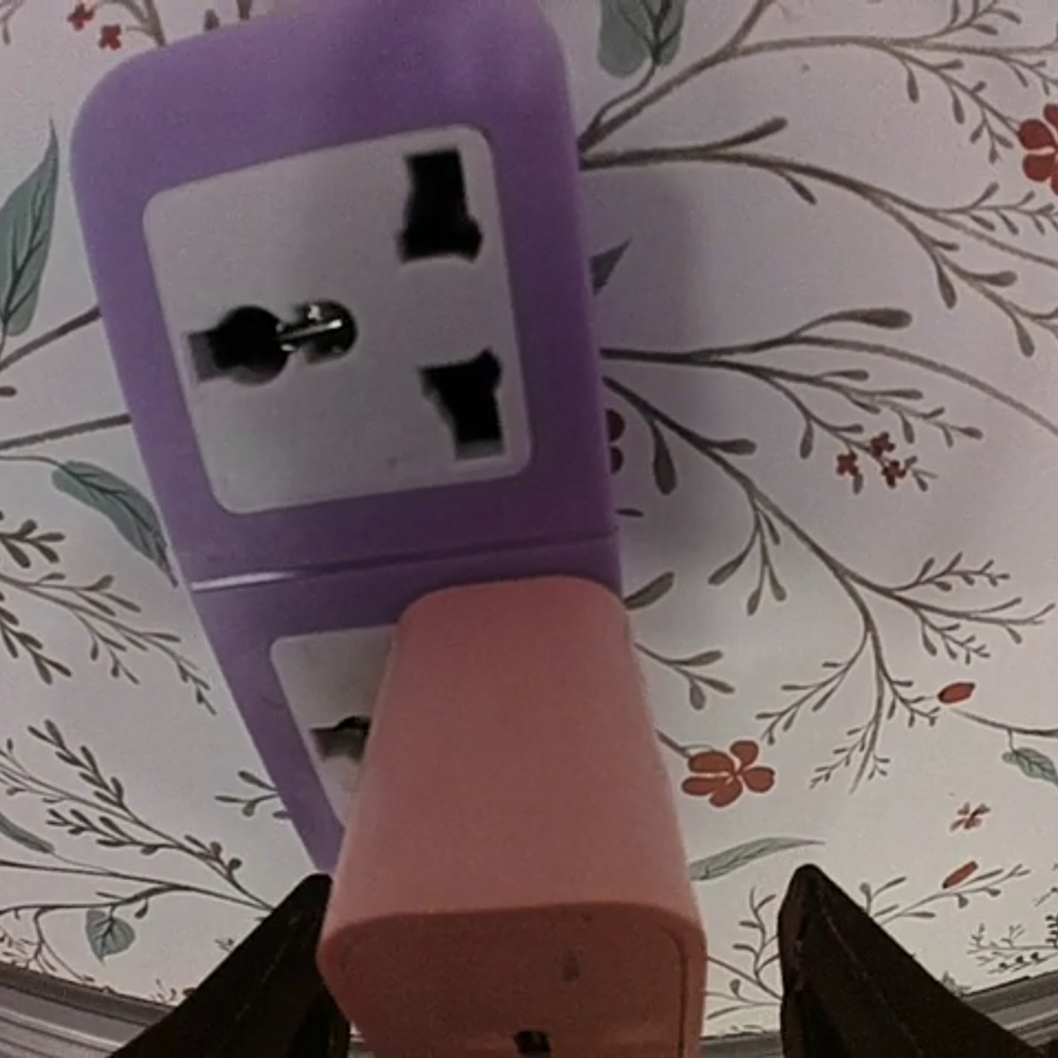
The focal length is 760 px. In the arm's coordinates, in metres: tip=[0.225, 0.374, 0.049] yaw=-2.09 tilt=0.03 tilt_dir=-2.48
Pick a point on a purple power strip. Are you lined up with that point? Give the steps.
Purple power strip: at (351, 71)
Where the gripper would land: (552, 729)
Error right in the picture ≈ -0.016 m
Error up in the picture ≈ 0.099 m
Picture right, in the arm's axes = (cos(yaw), sin(yaw)) = (cos(-2.09), sin(-2.09)) = (-0.496, -0.868)
Picture up, in the arm's axes = (-sin(yaw), cos(yaw)) = (0.868, -0.496)
Move = error right × picture right + error up × picture up = -0.016 × (-0.496, -0.868) + 0.099 × (0.868, -0.496) = (0.094, -0.035) m
Goal = tip + move = (0.225, 0.374) + (0.094, -0.035) = (0.319, 0.339) m
Length of the move = √(0.094² + (-0.035)²) = 0.100 m
Lined up (within 0.02 m)? 0.100 ≥ 0.02, so no
